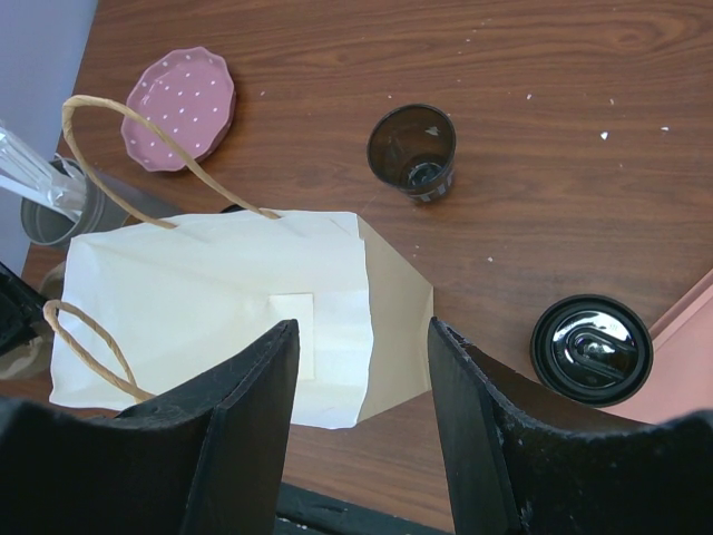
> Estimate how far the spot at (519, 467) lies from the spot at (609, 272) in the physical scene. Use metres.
0.441m
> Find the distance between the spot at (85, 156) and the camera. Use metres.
0.709m
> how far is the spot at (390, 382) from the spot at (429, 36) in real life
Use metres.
0.468m
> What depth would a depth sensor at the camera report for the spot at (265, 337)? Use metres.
0.125m
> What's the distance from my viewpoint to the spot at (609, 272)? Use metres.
0.439m
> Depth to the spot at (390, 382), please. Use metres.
0.274m
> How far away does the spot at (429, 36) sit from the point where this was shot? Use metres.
0.553m
